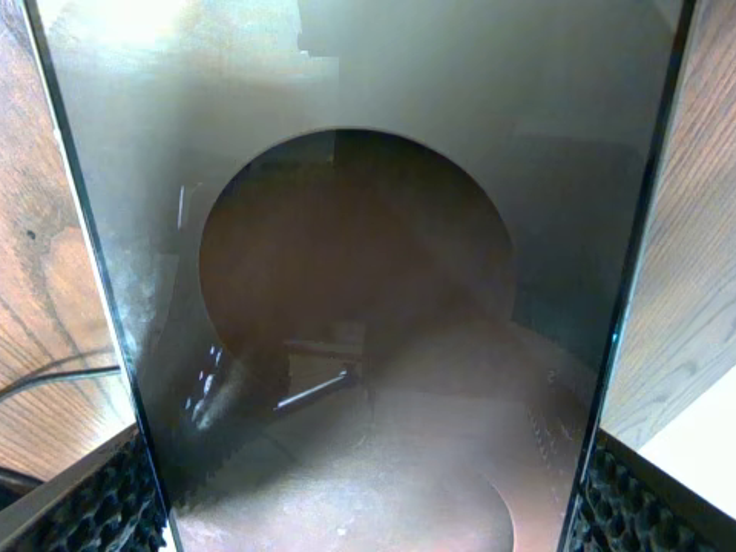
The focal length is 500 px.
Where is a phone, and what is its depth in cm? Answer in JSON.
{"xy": [364, 167], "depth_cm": 6.6}
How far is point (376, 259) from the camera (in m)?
0.071
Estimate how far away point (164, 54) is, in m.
0.062
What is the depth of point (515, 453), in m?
0.085
